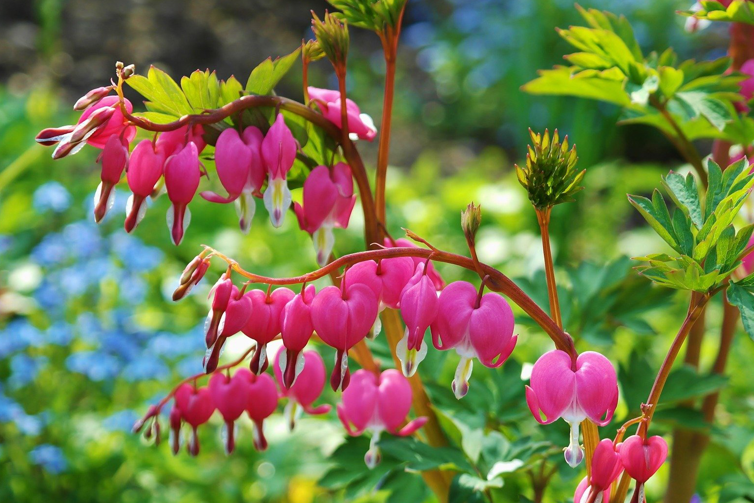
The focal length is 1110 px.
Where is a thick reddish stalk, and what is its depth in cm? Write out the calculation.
Position in the image: (387, 111)
Opposite edges: (379, 219), (403, 5)
Span in the image = √((403 − 379)² + (219 − 5)²) = 215 px
Physical span ≈ 5.6 cm
Distance from the camera = focal length × physical span ÷ span in the image = 1110 × 5.6 ÷ 215 = 28.9 cm
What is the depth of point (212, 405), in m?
0.31
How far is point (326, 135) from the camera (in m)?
0.29
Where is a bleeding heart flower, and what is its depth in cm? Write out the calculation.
Position in the image: (473, 329)
Opposite edges: (465, 281), (467, 391)
Span in the image = √((467 − 465)² + (391 − 281)²) = 110 px
Physical span ≈ 2.5 cm
Distance from the camera = focal length × physical span ÷ span in the image = 1110 × 2.5 ÷ 110 = 25.2 cm
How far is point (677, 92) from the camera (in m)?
0.34
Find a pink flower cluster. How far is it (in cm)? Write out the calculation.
Position in the image: (230, 164)
Opposite edges: (37, 140), (351, 185)
Span in the image = √((351 − 37)² + (185 − 140)²) = 317 px
Physical span ≈ 7.5 cm
Distance from the camera = focal length × physical span ÷ span in the image = 1110 × 7.5 ÷ 317 = 26.3 cm
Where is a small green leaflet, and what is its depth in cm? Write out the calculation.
Position in the image: (270, 73)
Opposite edges: (247, 91), (300, 50)
Span in the image = √((300 − 247)² + (91 − 50)²) = 67 px
Physical span ≈ 1.7 cm
Distance from the camera = focal length × physical span ÷ span in the image = 1110 × 1.7 ÷ 67 = 28.2 cm
